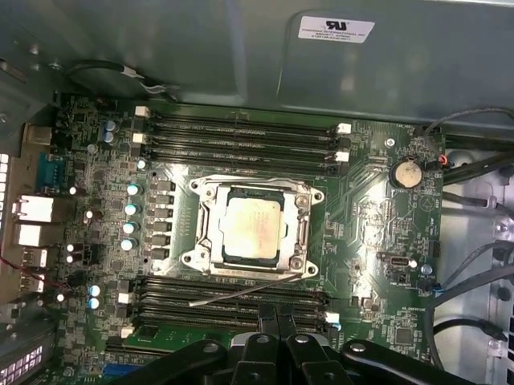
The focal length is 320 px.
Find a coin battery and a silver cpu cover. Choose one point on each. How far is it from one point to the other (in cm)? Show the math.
Coin battery: pixel (407, 172), depth ~ 23.8 cm
Silver cpu cover: pixel (303, 233), depth ~ 23.6 cm
Difference across the image ~ 9.0 cm
Depth difference = 23.8 - 23.6 = 0.2 cm
Total distance = sqrt(difference across the image**2 + depth difference**2) = sqrt(9.0**2 + 0.2**2) = 9.0 cm
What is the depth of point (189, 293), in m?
0.24
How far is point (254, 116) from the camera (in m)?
0.24
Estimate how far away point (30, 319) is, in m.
0.23
